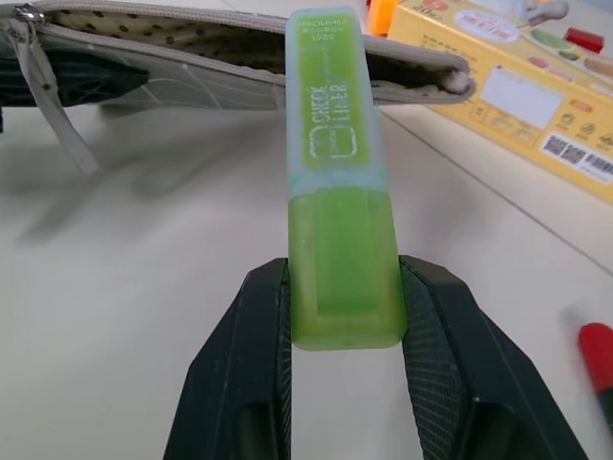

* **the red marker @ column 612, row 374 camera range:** 18.4 cm
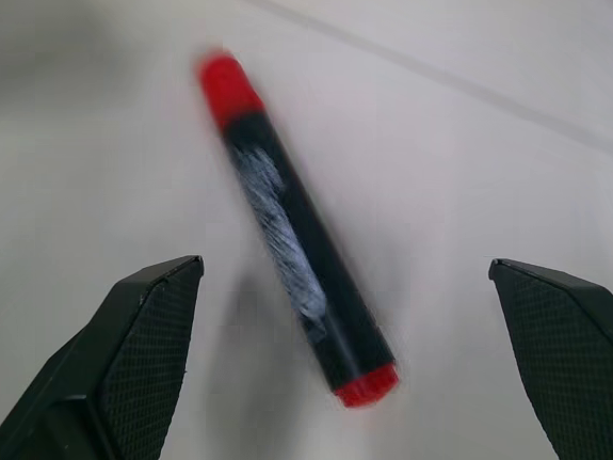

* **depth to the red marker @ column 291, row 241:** 11.9 cm
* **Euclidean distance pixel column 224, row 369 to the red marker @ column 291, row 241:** 4.0 cm
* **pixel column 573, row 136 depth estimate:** 18.0 cm
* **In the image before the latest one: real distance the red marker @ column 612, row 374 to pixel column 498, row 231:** 9.6 cm
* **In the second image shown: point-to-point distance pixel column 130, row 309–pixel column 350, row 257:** 7.9 cm
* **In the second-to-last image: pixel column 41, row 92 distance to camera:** 17.7 cm
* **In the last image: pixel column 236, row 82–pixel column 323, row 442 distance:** 11.7 cm
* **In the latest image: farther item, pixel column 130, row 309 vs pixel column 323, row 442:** pixel column 323, row 442
